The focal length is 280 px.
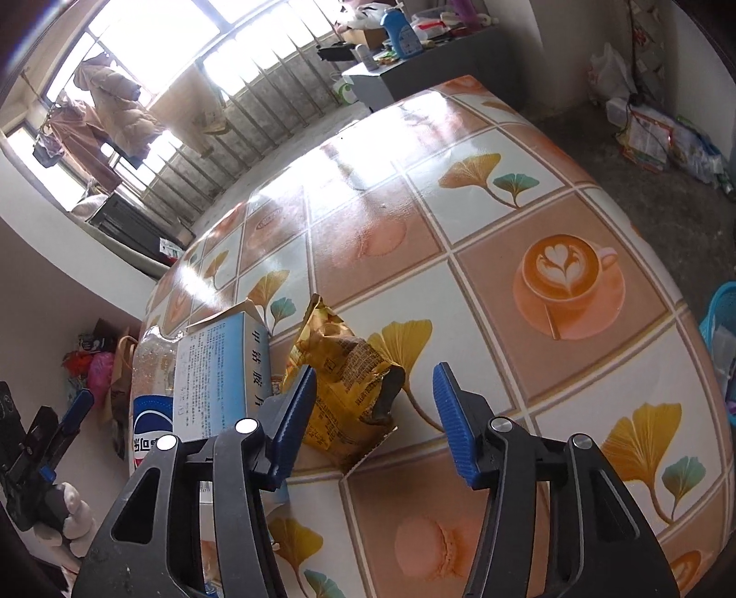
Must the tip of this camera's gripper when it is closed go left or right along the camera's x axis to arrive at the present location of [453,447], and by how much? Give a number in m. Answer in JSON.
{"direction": "right", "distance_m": 0.024}

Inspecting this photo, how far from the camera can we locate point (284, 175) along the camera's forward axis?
1.062 feet

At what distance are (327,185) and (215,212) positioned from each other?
2.056 meters

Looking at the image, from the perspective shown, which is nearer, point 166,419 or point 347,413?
point 347,413

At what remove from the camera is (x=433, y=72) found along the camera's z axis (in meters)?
0.666

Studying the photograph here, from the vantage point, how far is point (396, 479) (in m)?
0.116

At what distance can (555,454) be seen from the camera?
0.209ft

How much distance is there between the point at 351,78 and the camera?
79.9 centimetres

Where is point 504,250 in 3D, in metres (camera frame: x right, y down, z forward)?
(0.070, -0.029, 0.143)

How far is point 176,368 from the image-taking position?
0.541ft

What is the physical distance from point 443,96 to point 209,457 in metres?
0.357

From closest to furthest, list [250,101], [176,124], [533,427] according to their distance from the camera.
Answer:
[533,427] → [176,124] → [250,101]

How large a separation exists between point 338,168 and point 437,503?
0.288 metres

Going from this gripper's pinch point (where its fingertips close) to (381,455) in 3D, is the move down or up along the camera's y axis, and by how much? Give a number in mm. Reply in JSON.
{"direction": "down", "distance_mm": 39}

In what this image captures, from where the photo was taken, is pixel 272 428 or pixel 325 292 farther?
pixel 325 292

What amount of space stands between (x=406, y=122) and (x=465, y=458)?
295 millimetres

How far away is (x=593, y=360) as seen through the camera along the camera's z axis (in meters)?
0.097

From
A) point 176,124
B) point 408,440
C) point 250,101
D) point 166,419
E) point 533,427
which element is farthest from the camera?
point 250,101

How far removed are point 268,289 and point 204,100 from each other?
2.079 m

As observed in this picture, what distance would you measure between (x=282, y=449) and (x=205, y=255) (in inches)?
14.13

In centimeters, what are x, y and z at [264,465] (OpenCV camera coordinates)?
(-3.2, 4.6, 6.5)

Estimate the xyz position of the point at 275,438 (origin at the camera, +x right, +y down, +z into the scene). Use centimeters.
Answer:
(-3.1, 4.1, 7.4)

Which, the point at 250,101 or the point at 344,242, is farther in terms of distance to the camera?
the point at 250,101

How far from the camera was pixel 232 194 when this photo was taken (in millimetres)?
1815

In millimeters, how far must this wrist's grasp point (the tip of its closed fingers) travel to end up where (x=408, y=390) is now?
17

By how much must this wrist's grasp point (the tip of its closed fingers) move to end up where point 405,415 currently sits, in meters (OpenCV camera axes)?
(0.013, 0.019, 0.001)

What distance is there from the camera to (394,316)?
0.159 meters
